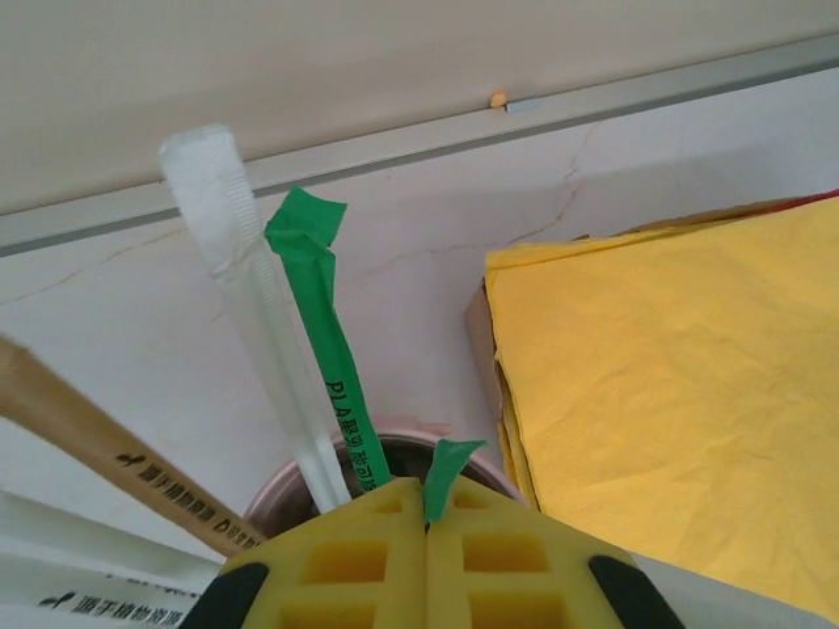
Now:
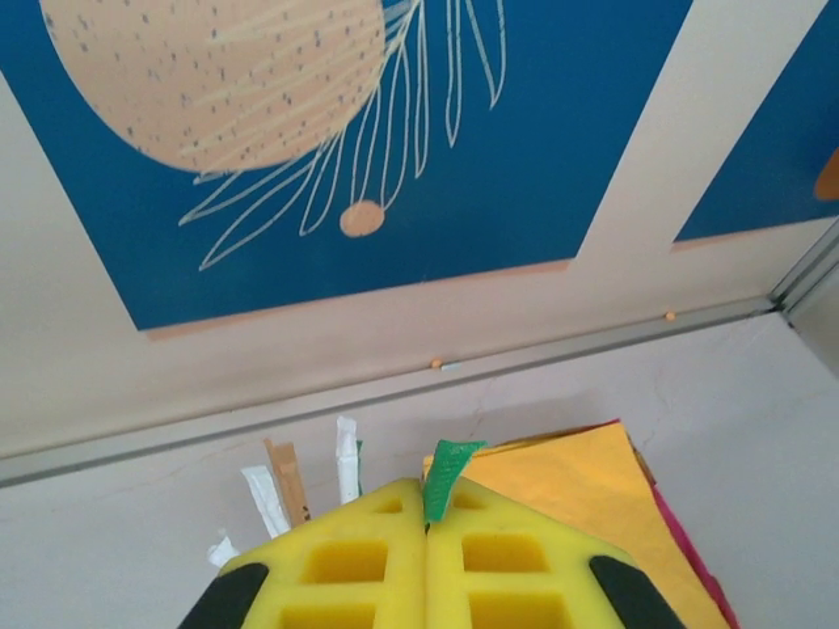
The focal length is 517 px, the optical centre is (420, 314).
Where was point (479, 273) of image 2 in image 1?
out of view
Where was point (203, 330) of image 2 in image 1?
out of view
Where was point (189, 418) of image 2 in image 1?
[96, 195]
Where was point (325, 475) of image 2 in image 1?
hidden
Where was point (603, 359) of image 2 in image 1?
[788, 91]
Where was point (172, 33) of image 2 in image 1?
out of view
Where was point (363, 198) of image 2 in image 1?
out of view
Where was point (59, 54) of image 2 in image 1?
out of view
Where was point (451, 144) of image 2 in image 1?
out of view
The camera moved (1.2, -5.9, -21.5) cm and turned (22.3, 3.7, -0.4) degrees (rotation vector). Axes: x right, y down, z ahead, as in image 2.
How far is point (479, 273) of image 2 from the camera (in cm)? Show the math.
Match in image 1: out of view, so can't triangulate
Depth ≈ 50.8 cm
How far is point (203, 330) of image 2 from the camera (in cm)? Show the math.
Match in image 1: out of view, so can't triangulate
Depth ≈ 44.9 cm
